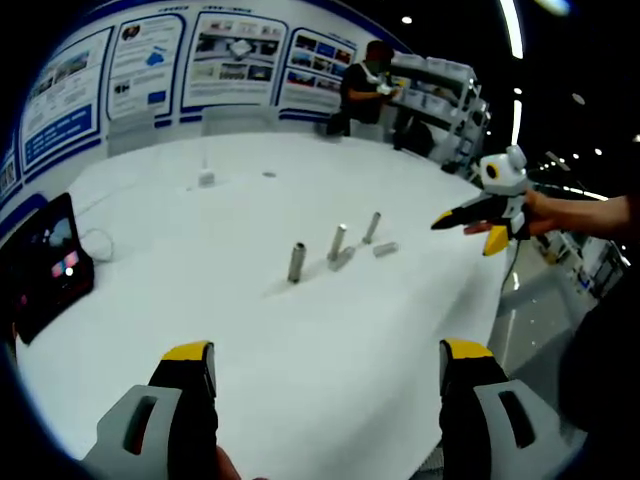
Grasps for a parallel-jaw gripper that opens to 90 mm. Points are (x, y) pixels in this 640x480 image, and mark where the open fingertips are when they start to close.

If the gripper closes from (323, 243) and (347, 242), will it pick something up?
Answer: Yes

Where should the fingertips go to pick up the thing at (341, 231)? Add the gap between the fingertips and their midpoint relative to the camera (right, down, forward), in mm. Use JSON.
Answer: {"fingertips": [[319, 245], [353, 242]], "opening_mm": 54, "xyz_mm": [19, -2, 299]}

